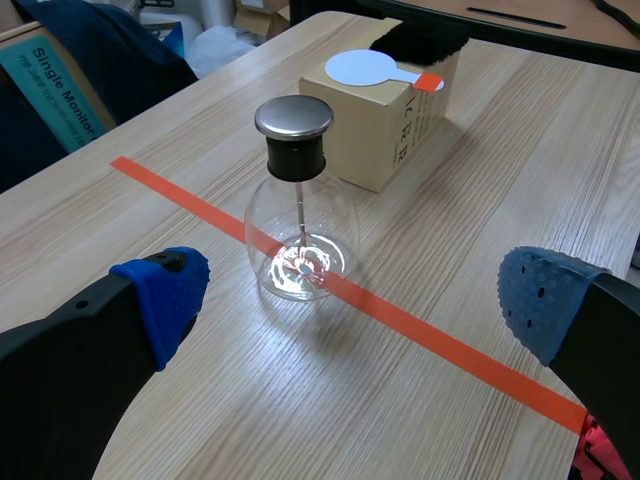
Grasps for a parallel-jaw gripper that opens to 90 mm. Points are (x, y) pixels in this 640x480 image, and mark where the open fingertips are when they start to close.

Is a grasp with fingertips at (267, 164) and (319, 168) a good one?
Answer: No

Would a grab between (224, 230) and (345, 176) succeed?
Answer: No

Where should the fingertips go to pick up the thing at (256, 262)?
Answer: [[245, 166], [352, 154]]

